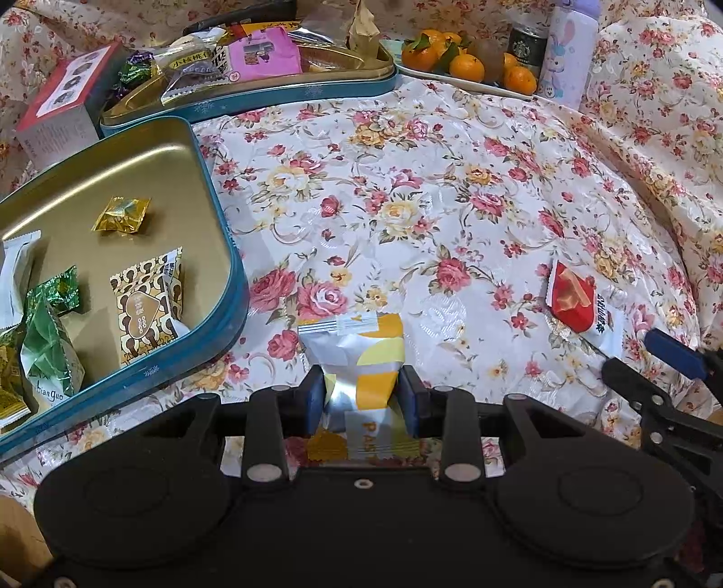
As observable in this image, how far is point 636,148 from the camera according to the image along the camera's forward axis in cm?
28.9

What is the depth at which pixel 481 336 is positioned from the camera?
7.39 inches

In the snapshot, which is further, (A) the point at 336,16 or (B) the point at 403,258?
(A) the point at 336,16

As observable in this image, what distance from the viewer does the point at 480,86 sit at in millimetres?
311

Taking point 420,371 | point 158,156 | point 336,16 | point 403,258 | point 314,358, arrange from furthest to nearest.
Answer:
point 336,16 → point 158,156 → point 403,258 → point 420,371 → point 314,358

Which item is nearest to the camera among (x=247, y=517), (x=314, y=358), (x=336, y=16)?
(x=247, y=517)

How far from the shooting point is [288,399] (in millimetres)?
99

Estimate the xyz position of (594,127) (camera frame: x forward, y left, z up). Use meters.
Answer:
(0.293, -0.270, 0.197)

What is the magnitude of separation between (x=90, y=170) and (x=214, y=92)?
131 millimetres

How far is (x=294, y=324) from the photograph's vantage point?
0.180 m

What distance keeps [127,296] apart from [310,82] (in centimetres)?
23.5

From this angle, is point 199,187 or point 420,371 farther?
point 199,187

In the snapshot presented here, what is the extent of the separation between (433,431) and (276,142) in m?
0.241

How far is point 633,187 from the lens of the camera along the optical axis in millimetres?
290

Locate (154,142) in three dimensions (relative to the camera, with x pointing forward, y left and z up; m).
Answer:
(0.225, 0.179, 0.129)

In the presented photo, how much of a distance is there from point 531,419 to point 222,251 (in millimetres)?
186

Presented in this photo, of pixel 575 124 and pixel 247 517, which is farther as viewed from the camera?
pixel 575 124

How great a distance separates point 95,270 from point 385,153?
23.6 cm

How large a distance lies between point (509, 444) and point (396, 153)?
0.764 feet

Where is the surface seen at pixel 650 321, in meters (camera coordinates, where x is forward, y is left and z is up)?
(0.208, -0.240, -0.023)

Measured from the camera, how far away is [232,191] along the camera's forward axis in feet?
0.720

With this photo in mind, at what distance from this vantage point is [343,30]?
29.5 centimetres

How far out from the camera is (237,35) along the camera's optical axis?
259 mm
